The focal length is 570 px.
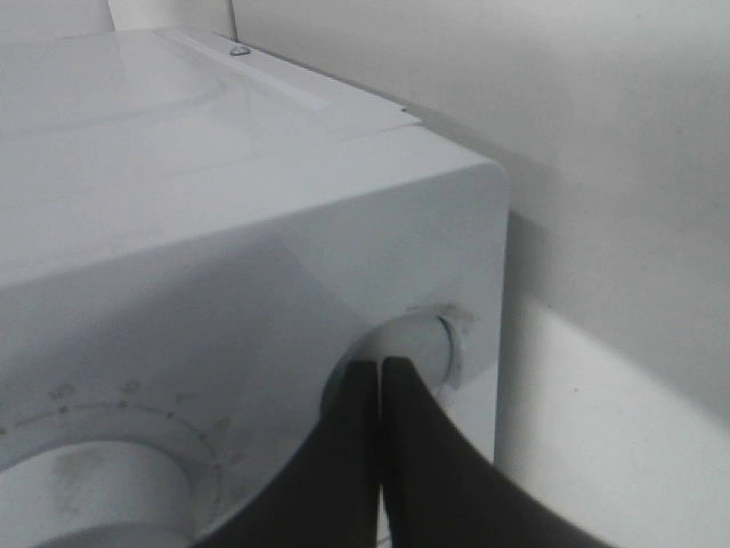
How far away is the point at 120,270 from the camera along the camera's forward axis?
0.279 ft

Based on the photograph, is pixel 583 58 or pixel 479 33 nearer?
pixel 583 58

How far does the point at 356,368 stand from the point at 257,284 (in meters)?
0.029

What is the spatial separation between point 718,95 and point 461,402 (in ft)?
0.262

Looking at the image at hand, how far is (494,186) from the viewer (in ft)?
0.378

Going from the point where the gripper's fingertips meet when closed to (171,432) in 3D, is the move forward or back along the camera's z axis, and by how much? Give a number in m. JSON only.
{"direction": "back", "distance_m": 0.022}

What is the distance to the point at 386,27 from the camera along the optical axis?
0.183 metres

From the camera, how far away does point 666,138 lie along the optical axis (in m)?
0.103

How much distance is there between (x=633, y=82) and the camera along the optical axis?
10.7 centimetres

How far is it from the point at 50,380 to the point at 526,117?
10.9cm

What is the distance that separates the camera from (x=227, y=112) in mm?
156

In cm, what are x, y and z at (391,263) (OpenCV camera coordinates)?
(0.5, 0.2, 10.7)

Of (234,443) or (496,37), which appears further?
(496,37)

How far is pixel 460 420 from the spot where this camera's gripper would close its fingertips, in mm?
28

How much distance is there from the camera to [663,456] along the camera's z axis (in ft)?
0.381

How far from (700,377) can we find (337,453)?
70 mm

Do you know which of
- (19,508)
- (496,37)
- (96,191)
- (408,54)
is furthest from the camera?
(408,54)

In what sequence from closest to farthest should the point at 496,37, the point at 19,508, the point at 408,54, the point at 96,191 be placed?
the point at 19,508 → the point at 96,191 → the point at 496,37 → the point at 408,54

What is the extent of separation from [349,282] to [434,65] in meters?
0.085

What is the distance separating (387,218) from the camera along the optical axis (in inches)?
4.08

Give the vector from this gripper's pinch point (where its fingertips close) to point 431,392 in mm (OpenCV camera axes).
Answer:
(14, -1, 5)

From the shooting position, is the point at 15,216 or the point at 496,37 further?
the point at 496,37

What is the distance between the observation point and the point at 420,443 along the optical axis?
3.40 inches

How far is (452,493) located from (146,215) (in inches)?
2.55

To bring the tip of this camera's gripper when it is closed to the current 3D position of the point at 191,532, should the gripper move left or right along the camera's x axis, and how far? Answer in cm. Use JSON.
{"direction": "left", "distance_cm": 2.8}

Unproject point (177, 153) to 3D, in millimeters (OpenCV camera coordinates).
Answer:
(-41, -22, 124)

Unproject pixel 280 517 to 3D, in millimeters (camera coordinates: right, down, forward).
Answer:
(-9, 29, 64)
